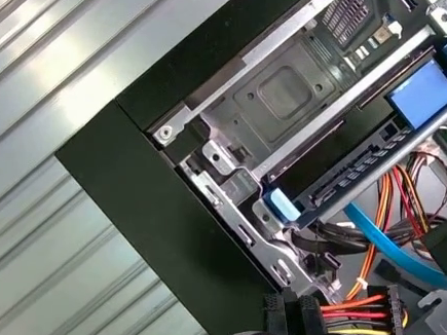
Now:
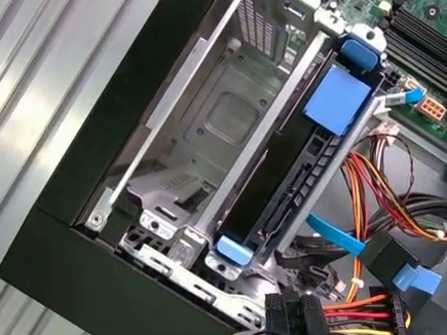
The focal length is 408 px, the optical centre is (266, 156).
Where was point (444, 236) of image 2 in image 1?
out of view
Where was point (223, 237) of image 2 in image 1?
[277, 190]
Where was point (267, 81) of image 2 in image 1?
[329, 69]
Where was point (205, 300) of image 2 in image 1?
[244, 242]
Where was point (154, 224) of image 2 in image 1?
[215, 157]
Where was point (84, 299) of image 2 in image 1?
[132, 204]
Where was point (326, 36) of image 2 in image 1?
[431, 32]
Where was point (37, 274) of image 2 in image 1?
[95, 167]
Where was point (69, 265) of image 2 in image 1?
[128, 168]
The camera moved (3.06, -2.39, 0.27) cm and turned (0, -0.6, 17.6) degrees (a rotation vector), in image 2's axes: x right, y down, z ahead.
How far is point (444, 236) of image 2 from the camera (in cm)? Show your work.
In image 1: out of view, so can't triangulate
Depth by eye ≈ 28.9 cm
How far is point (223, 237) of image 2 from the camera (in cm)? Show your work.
In image 1: (277, 190)
Lens distortion: small
Without the rotation = (277, 190) rotated by (0, 0.6, -17.6) degrees = (291, 184)
Shift in x = 291 - 223 = 68 px
Pixels from centre = 291 - 266 = 25 px
Depth = (focal length * move right - pixels from centre * move ahead) / shift = (408 * 3.06 - 25 * 0.27) / 68 = (1248.48 - 6.75) / 68 = 1241.73 / 68 = 18.3 cm
